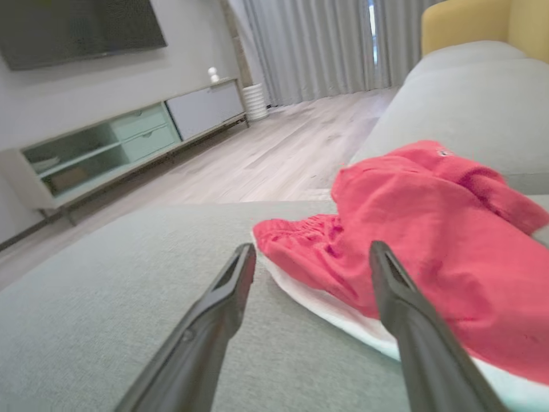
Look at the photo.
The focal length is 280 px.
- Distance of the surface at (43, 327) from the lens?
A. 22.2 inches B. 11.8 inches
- B. 11.8 inches
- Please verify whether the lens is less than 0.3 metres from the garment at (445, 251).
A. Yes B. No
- A. Yes
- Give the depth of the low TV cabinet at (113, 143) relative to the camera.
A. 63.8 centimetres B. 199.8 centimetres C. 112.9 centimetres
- B. 199.8 centimetres
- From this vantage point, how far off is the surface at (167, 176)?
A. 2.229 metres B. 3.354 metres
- A. 2.229 metres
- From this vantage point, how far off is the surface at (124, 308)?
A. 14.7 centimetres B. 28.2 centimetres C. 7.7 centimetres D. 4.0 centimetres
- B. 28.2 centimetres
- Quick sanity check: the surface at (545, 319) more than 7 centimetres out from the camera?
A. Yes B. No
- A. Yes
